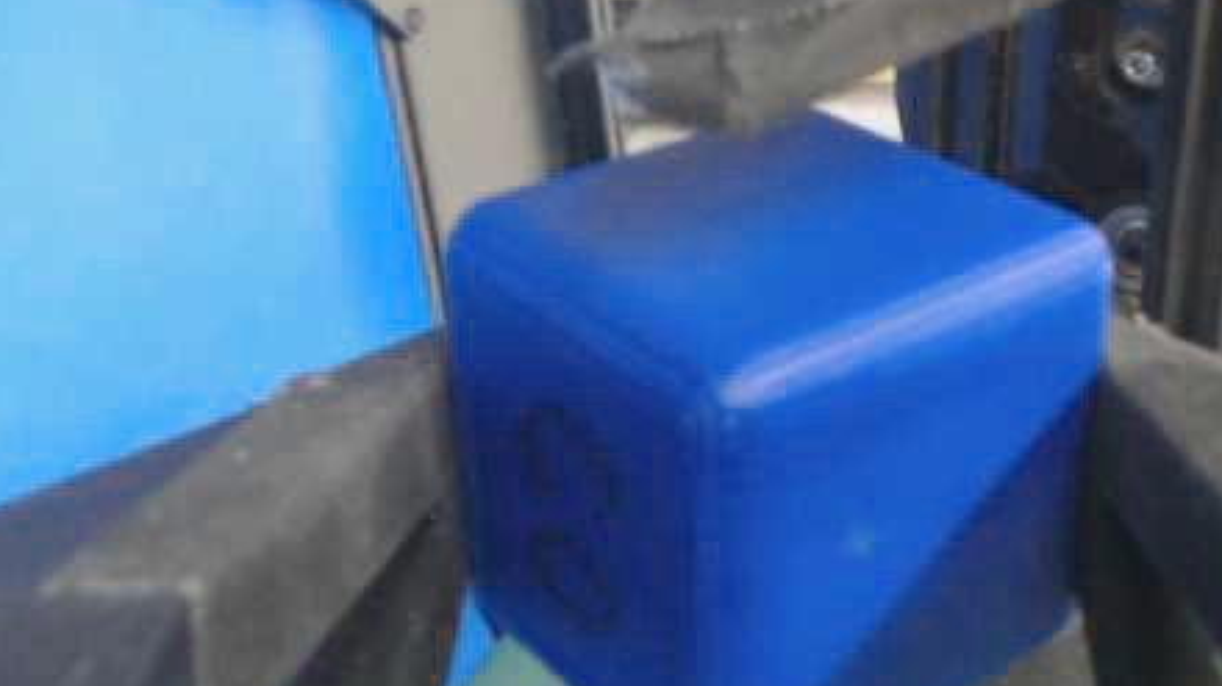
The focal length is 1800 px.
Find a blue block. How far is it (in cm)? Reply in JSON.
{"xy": [776, 373], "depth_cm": 11.8}
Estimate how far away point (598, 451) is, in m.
0.127
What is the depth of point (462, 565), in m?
0.147
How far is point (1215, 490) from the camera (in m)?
0.107
